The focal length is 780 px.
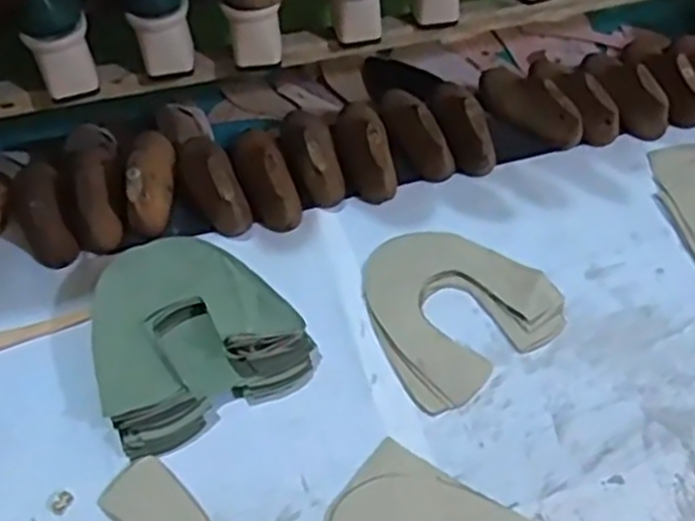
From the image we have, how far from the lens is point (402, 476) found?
0.620m

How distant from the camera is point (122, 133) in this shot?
101.5 centimetres

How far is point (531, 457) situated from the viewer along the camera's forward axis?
625mm

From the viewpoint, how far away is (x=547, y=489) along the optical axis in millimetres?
606

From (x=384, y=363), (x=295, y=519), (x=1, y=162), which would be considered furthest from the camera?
(x=1, y=162)

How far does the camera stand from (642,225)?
762 millimetres

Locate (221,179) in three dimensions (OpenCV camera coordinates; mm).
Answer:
(-120, -78, 763)

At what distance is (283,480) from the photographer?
0.628 m

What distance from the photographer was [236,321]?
68.0 centimetres

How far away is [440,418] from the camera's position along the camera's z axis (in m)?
0.653

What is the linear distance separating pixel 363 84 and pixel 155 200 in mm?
431

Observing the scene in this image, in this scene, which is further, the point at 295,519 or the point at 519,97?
the point at 519,97

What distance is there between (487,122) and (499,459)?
0.371 meters

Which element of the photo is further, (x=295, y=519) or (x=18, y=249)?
(x=18, y=249)

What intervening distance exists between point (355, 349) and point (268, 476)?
13.5 cm

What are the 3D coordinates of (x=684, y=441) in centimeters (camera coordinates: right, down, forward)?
(27.6, 14.9, 62.1)

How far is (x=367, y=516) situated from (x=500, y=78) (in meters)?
0.508

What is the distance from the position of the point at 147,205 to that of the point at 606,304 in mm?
450

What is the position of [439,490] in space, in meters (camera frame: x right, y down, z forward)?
(0.073, 0.183, 0.612)

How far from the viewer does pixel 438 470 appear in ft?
2.042

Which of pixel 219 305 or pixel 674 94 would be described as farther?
pixel 674 94

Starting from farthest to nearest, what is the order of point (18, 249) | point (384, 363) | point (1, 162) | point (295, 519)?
point (1, 162) > point (18, 249) > point (384, 363) > point (295, 519)

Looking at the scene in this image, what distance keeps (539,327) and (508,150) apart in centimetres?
22.9
